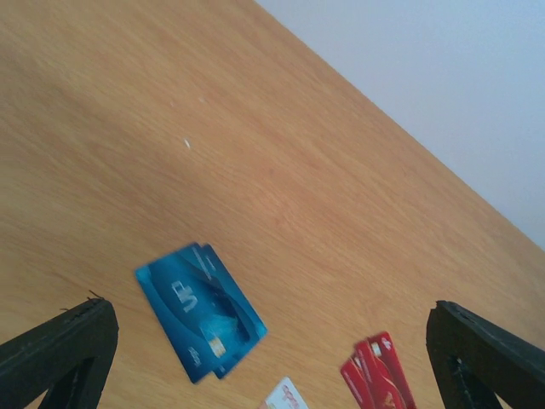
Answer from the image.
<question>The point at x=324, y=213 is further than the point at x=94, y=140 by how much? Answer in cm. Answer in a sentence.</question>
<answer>With the point at x=94, y=140 set to zero depth, the point at x=324, y=213 sits at 11.0 cm.</answer>
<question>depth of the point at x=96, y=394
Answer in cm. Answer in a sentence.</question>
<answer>The camera's distance to the point at x=96, y=394 comes out to 8.4 cm.</answer>
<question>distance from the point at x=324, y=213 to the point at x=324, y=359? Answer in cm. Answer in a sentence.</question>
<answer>Measured point to point, the point at x=324, y=213 and the point at x=324, y=359 are 14.6 cm apart.</answer>
